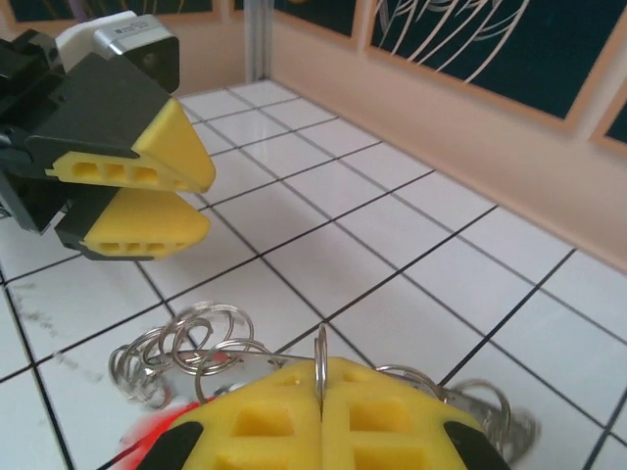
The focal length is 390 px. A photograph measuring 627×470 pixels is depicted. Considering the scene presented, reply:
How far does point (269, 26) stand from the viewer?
0.755m

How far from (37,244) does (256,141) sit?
0.306 m

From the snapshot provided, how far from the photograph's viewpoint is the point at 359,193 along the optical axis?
487 millimetres

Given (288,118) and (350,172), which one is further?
(288,118)

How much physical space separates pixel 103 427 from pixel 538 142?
521mm

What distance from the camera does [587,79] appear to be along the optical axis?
40.7cm

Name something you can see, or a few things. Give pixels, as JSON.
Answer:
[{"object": "key", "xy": [149, 386]}]

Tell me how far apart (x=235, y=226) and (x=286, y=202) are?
74 millimetres

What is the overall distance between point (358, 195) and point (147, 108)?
345mm

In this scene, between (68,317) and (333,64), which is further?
(333,64)

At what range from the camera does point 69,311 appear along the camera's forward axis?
0.318 meters

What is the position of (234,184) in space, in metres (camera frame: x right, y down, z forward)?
(-0.097, -0.067, 0.479)

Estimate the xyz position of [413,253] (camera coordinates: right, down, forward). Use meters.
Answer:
(0.107, 0.015, 0.411)

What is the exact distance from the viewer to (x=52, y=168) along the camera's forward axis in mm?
154

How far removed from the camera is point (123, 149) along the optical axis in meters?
0.150

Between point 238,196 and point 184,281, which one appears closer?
point 184,281

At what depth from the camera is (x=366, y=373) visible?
0.080m

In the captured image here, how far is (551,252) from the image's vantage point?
432 mm
